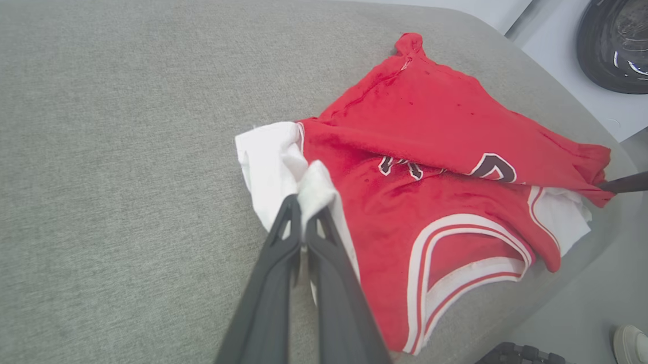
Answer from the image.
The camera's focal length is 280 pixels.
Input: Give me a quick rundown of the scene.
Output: A crumpled garment is lying on a flat grey surface, with dark gripper fingers pinching a bit of white fabric on it. Another dark tool reaches in from the right edge and touches the other side of the garment. Some black and white equipment is partly visible along the right.
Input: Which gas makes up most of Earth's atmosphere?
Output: Nitrogen
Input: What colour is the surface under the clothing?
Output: Grey
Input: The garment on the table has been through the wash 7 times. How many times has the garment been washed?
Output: It has been washed 7 times.
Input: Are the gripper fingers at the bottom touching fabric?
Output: Yes, they are.
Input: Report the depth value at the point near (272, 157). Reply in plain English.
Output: 146 millimetres or so.
